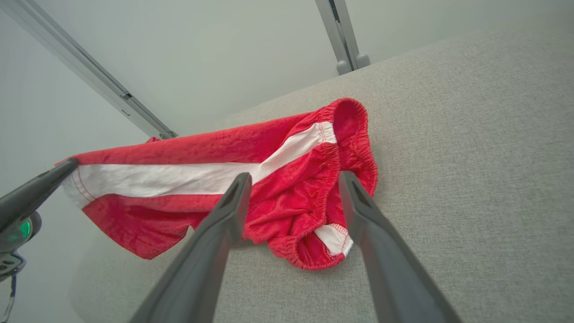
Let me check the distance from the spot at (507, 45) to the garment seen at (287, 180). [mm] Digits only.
358
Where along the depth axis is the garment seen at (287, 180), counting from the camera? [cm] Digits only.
24.5
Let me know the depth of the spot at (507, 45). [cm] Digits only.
28.9
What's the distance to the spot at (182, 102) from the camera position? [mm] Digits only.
1049
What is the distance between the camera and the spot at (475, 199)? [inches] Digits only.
7.5
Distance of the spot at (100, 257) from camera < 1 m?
Yes
